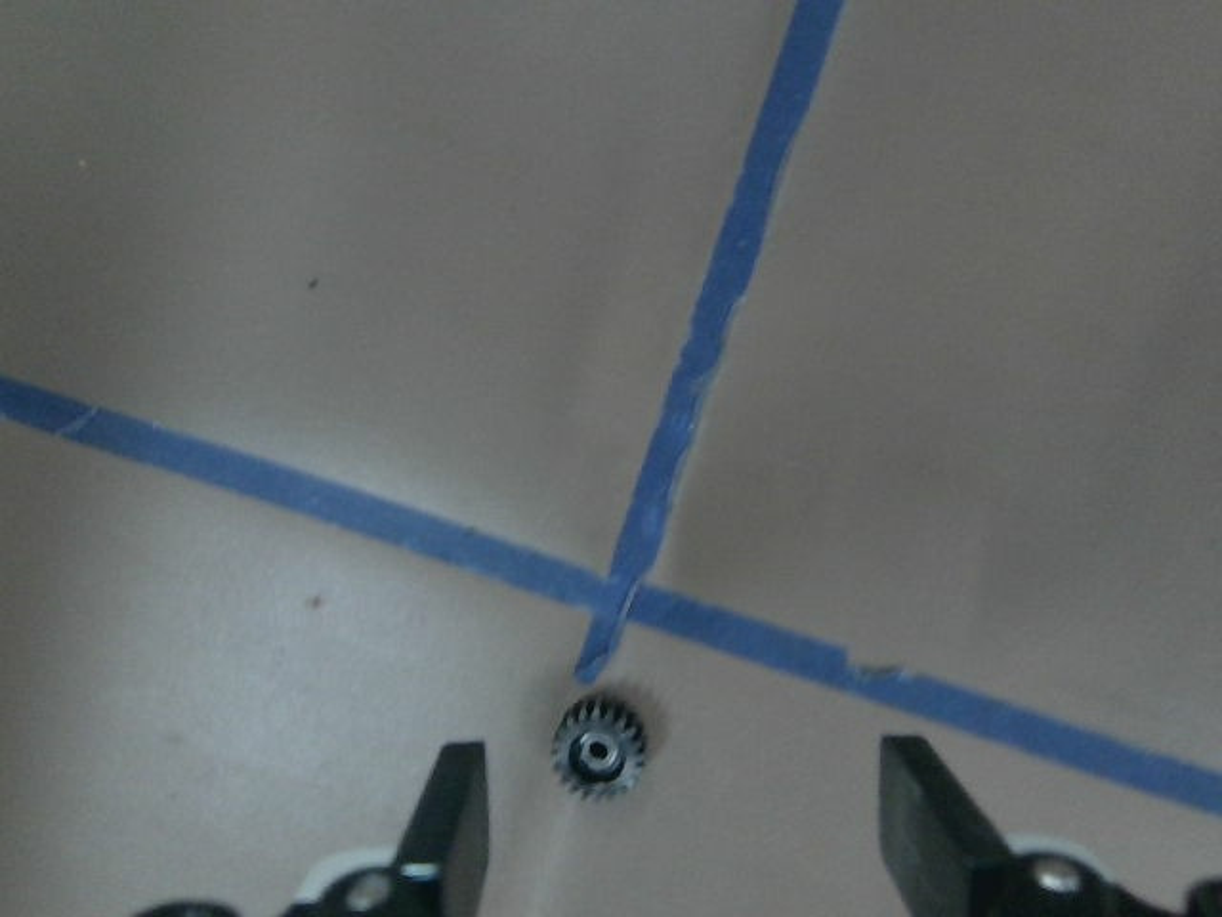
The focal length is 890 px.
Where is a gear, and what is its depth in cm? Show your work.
Position in the image: (600, 734)
Edge pixels: (598, 694), (598, 797)
Span in the image = 797 - 694 = 103 px
Real span ≈ 2.6 cm
Depth = focal length · real span / span in the image = 890 · 2.6 / 103 = 22.5 cm
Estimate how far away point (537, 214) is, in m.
0.209
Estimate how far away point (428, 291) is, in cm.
21.2
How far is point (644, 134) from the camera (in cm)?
20.5
